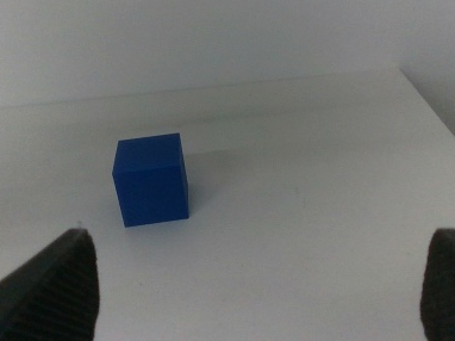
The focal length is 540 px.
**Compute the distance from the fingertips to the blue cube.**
roughly 28.4 cm

